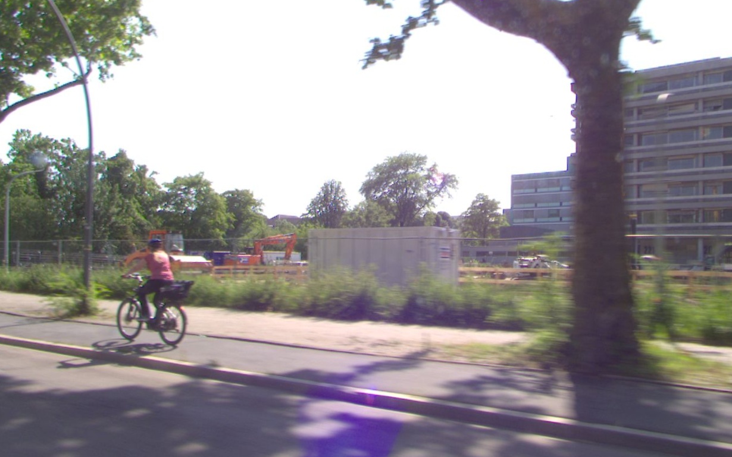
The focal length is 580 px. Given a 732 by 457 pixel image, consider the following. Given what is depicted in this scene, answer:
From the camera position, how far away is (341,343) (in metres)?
9.72

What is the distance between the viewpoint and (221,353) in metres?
8.94

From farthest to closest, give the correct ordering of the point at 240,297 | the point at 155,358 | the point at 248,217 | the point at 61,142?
the point at 248,217 → the point at 61,142 → the point at 240,297 → the point at 155,358

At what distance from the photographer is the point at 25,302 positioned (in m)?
17.0

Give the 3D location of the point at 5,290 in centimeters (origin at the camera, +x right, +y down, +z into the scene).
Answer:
(-1239, 210, 2092)

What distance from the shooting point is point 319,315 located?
14076 mm

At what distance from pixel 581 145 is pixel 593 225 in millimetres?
1094

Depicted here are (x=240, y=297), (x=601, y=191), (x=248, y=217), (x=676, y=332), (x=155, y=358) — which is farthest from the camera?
(x=248, y=217)

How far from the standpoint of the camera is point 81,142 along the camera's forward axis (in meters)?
56.0

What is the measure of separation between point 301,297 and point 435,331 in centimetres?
491

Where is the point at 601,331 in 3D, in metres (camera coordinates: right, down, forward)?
(3.06, 1.28, 7.36)

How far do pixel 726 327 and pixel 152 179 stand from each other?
200ft

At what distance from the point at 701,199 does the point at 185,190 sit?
6595 cm

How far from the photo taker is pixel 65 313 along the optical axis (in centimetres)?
1437

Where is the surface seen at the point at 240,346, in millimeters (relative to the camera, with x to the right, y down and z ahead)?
(-2029, 1863, 9615)

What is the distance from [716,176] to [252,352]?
8260cm

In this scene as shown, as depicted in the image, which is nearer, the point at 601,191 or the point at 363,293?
the point at 601,191

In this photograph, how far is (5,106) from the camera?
82.2 ft

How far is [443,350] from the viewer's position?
882 centimetres

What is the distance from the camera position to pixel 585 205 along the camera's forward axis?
306 inches

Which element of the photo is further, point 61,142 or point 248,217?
point 248,217

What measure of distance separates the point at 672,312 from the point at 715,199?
78002 mm
